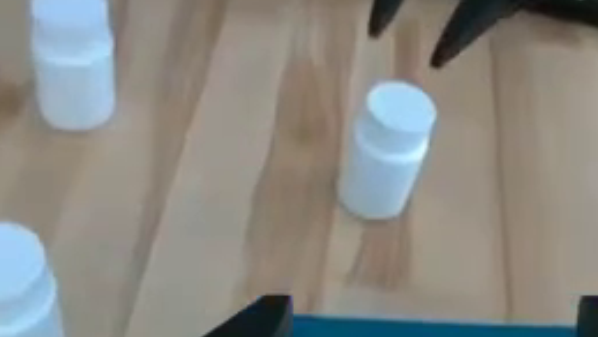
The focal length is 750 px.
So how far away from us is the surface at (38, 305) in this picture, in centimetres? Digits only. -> 29.0
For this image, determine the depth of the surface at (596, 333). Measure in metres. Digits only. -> 0.095
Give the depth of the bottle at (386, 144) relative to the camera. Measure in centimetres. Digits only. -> 37.3
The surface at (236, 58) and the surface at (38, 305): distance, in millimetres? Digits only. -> 234
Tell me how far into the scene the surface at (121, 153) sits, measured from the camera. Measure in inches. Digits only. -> 16.4
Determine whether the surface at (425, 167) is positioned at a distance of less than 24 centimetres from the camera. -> Nope.
